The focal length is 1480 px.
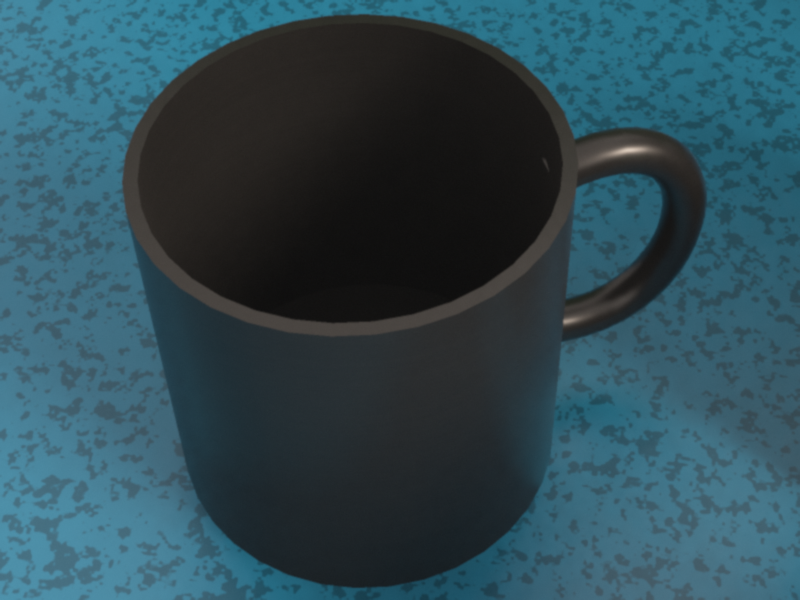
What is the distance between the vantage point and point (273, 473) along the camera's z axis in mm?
301

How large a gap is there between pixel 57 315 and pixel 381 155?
0.100 m

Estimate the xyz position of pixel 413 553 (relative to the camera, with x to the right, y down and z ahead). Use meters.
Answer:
(0.003, 0.055, 0.322)

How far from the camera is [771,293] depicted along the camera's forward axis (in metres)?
0.383

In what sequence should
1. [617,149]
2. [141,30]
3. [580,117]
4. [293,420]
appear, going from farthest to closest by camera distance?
[141,30], [580,117], [617,149], [293,420]

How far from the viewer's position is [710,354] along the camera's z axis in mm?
371

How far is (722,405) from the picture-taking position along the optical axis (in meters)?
0.361

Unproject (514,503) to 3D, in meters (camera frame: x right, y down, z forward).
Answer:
(0.026, 0.046, 0.332)

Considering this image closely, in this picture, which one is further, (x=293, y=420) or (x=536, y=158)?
(x=536, y=158)

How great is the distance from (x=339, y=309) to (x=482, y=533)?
0.078 metres

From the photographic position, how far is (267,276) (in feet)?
1.209

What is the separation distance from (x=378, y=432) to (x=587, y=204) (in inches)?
5.61

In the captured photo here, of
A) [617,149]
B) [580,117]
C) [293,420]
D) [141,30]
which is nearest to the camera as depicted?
[293,420]

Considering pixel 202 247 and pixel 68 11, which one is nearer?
pixel 202 247

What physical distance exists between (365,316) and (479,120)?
0.072 m

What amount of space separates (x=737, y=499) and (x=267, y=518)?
0.361 ft

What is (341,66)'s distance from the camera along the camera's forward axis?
0.327 metres

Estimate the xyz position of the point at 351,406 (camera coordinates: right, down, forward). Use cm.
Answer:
(-0.9, 2.0, 27.8)

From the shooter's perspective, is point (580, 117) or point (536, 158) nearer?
point (536, 158)

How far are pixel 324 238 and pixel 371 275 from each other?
0.064 ft

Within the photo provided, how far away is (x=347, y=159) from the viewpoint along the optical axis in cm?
34.9

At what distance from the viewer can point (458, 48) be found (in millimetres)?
315

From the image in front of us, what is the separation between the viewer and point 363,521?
0.309 metres
